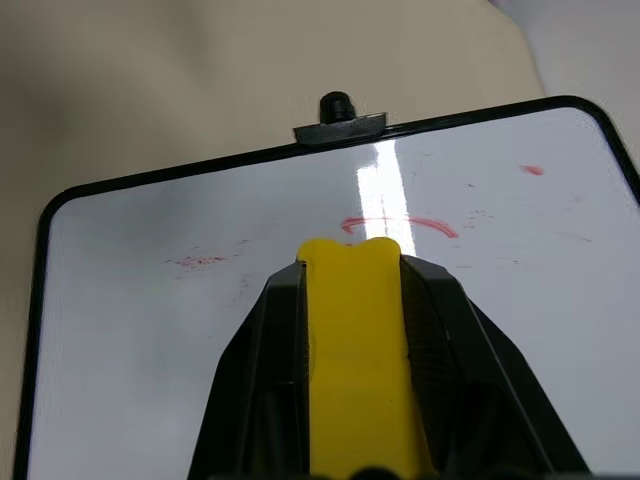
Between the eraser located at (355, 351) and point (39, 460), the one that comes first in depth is the eraser located at (355, 351).
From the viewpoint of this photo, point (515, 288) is 11.9 centimetres away.
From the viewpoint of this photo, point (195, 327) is 12.4 centimetres away.
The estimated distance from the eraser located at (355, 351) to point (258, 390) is 3.0 centimetres.
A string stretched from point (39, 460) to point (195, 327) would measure 5.8 centimetres.
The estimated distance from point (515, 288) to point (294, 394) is 8.6 centimetres.
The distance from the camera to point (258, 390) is 6.0 centimetres.
